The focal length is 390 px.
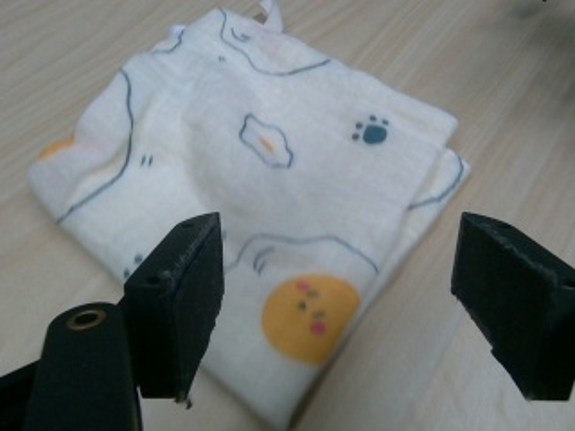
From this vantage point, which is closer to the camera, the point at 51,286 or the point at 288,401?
the point at 288,401

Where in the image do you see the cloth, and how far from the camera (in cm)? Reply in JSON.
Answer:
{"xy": [266, 189], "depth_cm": 16.2}

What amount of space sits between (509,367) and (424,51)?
0.665ft

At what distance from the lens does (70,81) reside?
213mm

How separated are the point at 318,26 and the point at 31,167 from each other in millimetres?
177

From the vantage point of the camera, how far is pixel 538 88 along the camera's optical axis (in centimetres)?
21.4

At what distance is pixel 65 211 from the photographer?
16.1 cm

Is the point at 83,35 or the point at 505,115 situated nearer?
the point at 505,115

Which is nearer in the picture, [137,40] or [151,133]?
[151,133]

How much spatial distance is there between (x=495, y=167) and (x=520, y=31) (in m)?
0.119

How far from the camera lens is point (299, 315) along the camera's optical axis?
136 millimetres

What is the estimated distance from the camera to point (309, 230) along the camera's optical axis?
0.510 feet

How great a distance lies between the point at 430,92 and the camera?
0.211m

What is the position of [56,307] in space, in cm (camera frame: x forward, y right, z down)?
(15.1, -8.8, 3.5)

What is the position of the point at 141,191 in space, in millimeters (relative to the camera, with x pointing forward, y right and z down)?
(161, -59, -10)

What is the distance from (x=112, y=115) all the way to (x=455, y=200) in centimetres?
15.6

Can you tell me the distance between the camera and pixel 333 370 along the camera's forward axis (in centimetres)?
13.8

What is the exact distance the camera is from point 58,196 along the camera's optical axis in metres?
0.162
